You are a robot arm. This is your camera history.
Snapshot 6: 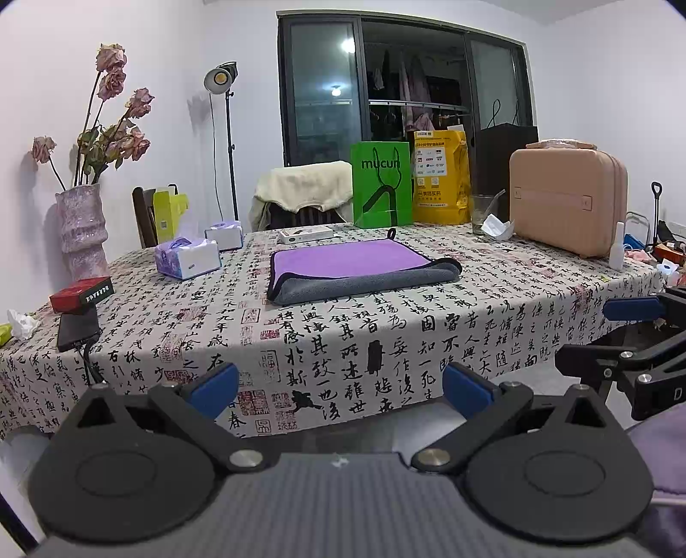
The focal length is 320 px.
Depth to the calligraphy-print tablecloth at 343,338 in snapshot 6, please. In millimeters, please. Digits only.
349
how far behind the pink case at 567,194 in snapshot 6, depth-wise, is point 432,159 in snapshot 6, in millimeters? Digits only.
382
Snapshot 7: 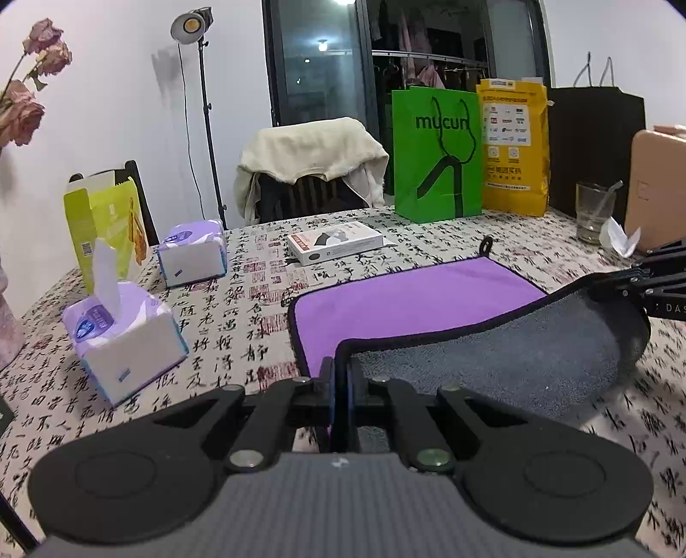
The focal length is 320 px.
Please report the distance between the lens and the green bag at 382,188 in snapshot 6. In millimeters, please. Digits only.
944
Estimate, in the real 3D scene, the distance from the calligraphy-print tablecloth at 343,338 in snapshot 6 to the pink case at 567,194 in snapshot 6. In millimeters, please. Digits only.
586
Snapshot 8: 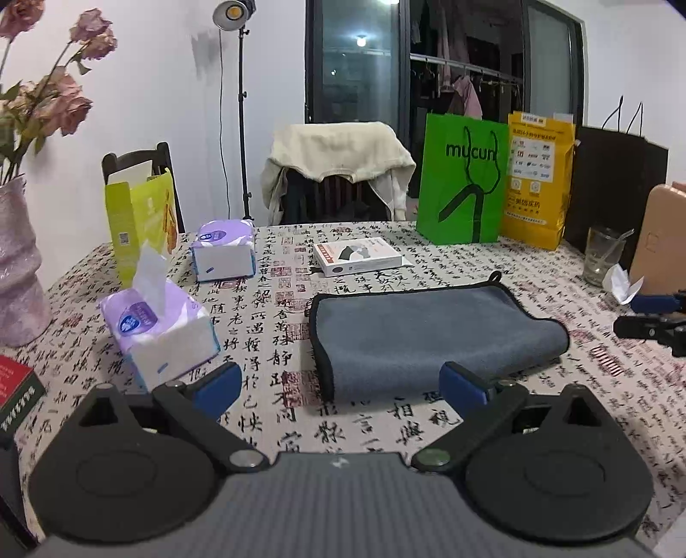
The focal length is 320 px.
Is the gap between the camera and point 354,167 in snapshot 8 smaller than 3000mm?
yes
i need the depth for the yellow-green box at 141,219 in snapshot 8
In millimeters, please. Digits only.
413
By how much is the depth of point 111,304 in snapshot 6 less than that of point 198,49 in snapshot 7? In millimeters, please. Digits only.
755
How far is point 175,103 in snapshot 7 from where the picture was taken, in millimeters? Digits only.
1320
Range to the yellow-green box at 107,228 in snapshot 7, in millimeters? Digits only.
376
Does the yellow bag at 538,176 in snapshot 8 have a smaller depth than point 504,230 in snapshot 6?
yes
